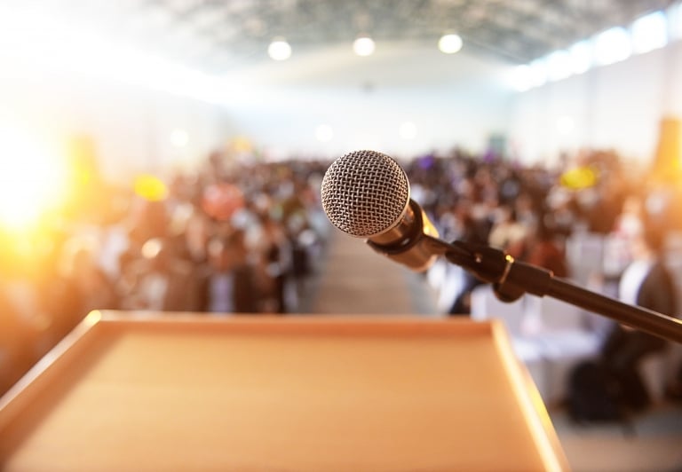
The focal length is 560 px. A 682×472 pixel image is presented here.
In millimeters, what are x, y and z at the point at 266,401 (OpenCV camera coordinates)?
(-138, 309, 1037)

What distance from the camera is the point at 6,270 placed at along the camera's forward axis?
402 centimetres

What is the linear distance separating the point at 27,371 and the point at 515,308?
10.9 feet

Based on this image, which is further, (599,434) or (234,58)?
(234,58)

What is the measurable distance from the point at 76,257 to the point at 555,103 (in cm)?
1606

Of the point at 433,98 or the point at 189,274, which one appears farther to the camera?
the point at 433,98

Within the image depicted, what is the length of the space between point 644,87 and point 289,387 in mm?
12287

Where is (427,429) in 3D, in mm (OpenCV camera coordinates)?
(146, 327, 938)

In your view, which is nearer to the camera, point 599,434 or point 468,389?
point 468,389

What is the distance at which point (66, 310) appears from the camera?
3.99 m

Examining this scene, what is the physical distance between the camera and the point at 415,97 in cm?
2153

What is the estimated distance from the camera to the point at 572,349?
3.84 meters

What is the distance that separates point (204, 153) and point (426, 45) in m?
8.98

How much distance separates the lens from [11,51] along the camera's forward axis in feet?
26.6

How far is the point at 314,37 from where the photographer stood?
1962 centimetres

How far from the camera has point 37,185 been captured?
27.9ft

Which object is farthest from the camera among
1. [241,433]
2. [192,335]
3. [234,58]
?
[234,58]

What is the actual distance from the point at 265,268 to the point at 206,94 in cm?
1695

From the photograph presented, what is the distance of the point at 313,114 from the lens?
2173 centimetres

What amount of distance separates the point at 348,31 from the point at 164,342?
19565mm

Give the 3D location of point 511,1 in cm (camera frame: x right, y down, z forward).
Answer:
(434, -600, 1422)

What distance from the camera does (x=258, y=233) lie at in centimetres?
549

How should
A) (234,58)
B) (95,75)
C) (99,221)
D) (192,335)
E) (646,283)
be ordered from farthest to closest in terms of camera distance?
1. (234,58)
2. (95,75)
3. (99,221)
4. (646,283)
5. (192,335)
